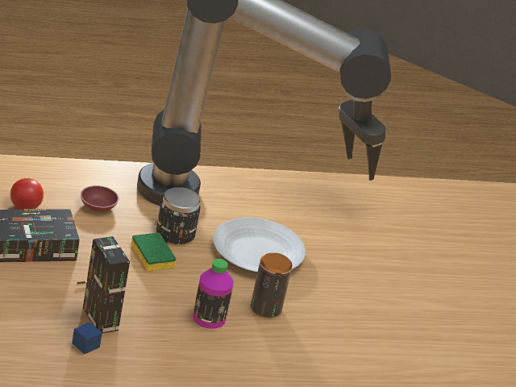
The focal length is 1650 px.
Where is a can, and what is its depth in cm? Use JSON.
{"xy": [271, 285], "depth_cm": 329.4}
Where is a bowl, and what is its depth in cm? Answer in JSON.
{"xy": [99, 197], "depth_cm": 358.4}
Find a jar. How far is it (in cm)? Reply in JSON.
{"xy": [178, 215], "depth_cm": 345.4}
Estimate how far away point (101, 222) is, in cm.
351.7
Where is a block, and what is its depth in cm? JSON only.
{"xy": [86, 338], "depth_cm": 312.9}
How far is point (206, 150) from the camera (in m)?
5.568
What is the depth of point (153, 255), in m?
3.410
